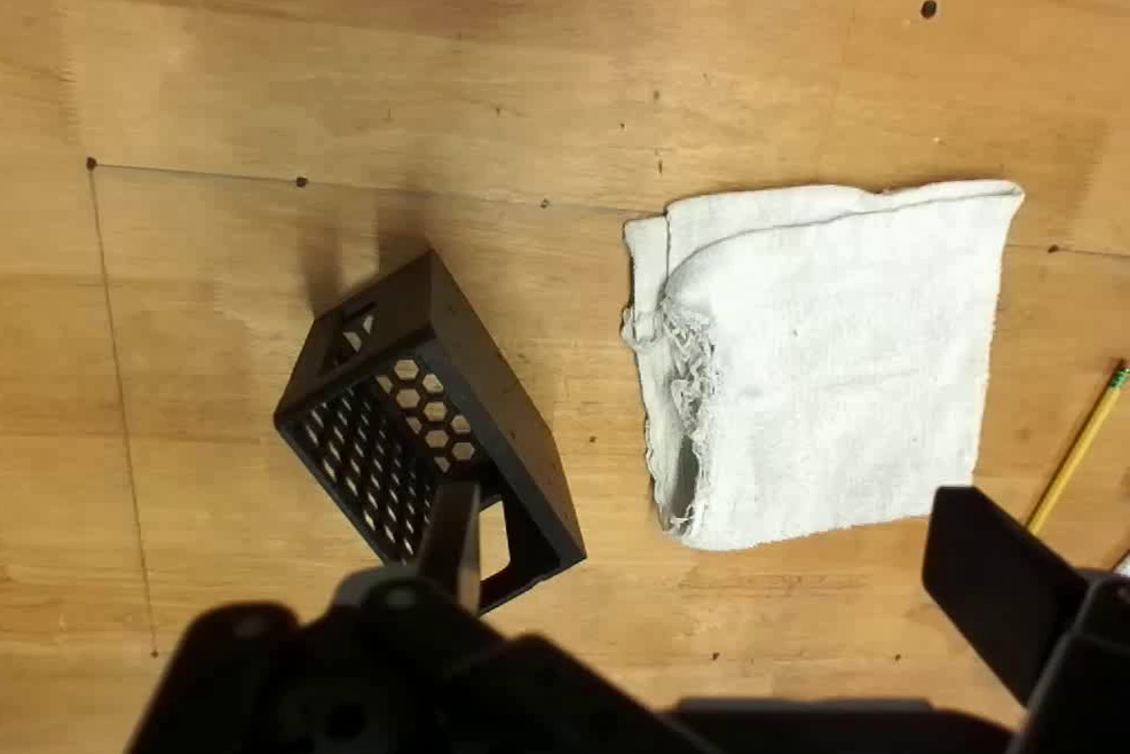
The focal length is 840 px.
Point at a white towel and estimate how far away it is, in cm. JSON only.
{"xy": [805, 334], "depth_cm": 49.2}
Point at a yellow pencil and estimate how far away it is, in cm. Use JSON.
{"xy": [1121, 374], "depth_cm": 53.7}
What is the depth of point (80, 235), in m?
0.432
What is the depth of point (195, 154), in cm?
42.4
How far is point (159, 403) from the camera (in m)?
0.473
